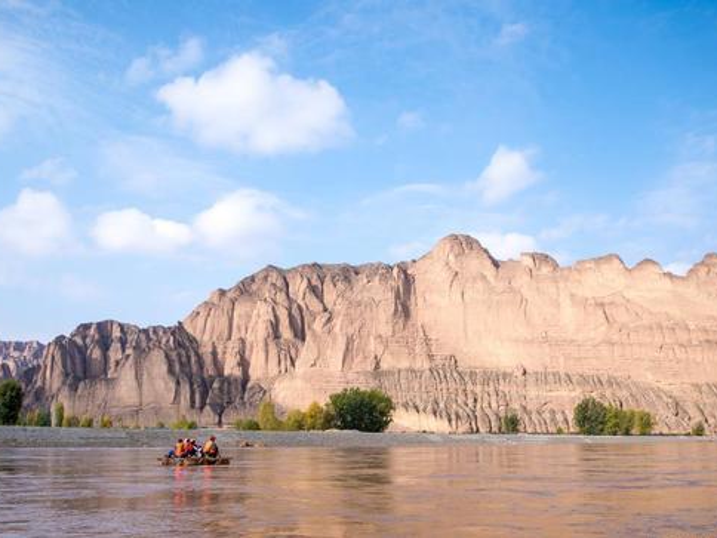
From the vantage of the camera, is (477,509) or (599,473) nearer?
(477,509)

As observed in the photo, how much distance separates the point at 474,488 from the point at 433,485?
58.2 inches

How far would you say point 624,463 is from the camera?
35.3 meters

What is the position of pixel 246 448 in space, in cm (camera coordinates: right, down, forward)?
(-804, 1290, 5878)

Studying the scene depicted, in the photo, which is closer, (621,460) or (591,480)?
(591,480)

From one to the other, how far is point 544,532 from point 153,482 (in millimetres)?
14072

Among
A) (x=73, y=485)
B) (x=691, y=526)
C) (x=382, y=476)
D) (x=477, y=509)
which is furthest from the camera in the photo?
(x=382, y=476)

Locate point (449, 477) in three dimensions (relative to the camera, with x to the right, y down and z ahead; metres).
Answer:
(2.75, 6.30, 24.62)

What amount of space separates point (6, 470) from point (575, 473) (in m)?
19.5

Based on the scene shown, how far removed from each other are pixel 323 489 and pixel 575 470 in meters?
12.5

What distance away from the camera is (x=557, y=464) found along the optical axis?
33.9 m

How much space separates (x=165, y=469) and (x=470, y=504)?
17858 mm

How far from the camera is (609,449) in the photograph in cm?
5631

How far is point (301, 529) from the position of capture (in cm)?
1222

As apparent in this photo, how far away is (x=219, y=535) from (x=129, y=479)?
1380 cm

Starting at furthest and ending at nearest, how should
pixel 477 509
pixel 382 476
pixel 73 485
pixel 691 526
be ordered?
pixel 382 476
pixel 73 485
pixel 477 509
pixel 691 526

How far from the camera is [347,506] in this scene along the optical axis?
625 inches

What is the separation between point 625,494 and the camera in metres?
18.5

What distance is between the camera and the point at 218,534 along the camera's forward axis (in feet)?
38.4

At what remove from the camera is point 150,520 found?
13491 mm

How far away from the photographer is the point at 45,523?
1307cm

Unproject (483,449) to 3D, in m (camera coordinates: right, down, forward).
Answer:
(8.45, 12.21, 55.19)

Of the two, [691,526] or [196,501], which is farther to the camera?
[196,501]
